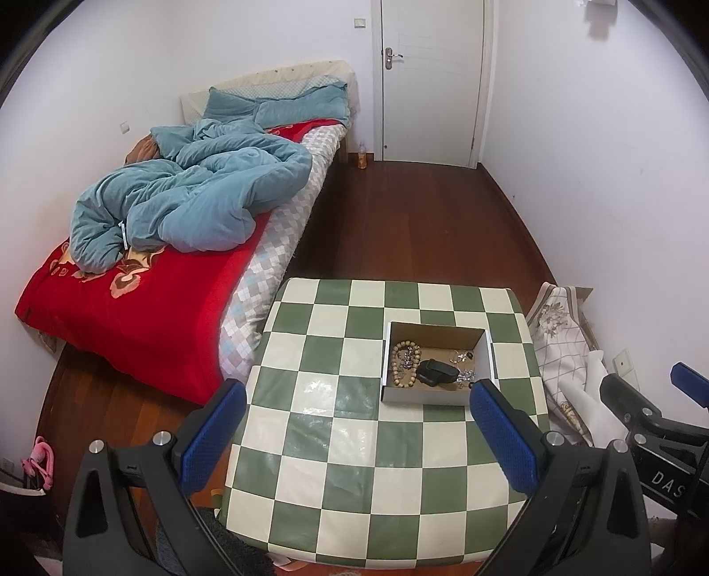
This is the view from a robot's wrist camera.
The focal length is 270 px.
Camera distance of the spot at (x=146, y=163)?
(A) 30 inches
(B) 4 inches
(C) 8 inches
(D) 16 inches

(A)

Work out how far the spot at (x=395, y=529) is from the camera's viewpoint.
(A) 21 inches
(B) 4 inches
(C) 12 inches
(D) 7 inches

(C)

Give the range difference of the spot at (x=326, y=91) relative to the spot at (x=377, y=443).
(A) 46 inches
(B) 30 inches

(A)

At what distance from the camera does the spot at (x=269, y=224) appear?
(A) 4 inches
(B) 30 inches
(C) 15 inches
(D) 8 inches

(B)

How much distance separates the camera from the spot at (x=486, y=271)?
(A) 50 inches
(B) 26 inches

(A)

